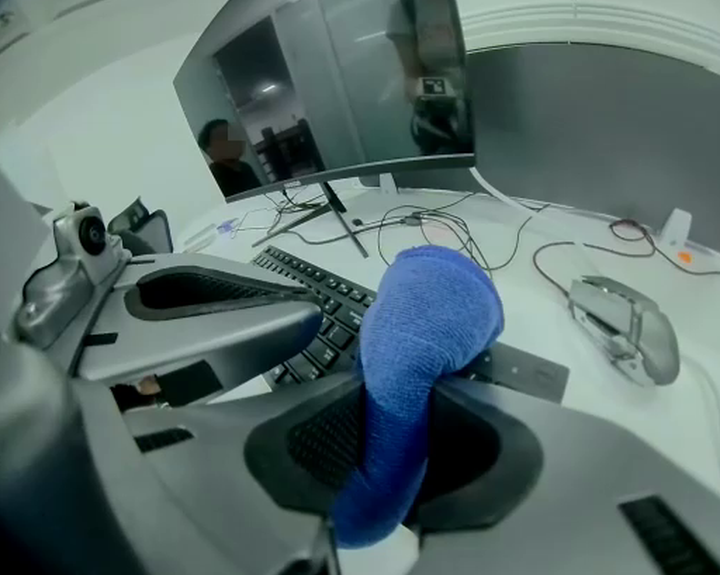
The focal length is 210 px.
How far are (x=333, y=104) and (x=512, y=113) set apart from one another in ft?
0.81

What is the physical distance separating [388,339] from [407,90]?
0.834ft

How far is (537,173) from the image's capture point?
0.719 feet

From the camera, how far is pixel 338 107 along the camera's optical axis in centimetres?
22.7

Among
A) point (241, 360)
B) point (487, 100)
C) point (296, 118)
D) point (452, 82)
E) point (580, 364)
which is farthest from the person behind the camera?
point (296, 118)

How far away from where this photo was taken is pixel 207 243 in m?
0.67

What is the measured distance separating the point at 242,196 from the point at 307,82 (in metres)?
0.32

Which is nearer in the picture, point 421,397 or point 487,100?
point 421,397

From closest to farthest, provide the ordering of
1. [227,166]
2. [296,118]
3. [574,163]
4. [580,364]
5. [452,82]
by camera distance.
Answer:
[580,364] < [452,82] < [574,163] < [296,118] < [227,166]

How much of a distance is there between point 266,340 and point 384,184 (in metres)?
0.48

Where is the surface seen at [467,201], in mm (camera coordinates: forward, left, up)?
(326, -188, 152)

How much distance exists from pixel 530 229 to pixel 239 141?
540mm

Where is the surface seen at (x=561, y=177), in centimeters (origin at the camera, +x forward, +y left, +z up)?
(19.6, -28.3, 15.5)

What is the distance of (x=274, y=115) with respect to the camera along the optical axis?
0.916ft

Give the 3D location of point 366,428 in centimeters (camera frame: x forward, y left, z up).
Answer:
(9.2, -0.1, -6.6)

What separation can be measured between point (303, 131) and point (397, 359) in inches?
13.64

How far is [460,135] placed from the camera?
0.18 meters

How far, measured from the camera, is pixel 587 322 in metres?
0.11

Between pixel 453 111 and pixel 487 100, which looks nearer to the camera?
pixel 453 111

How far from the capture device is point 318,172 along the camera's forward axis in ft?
1.04

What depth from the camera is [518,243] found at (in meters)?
0.22

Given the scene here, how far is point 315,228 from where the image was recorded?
16.84 inches

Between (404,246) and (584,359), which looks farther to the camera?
(404,246)
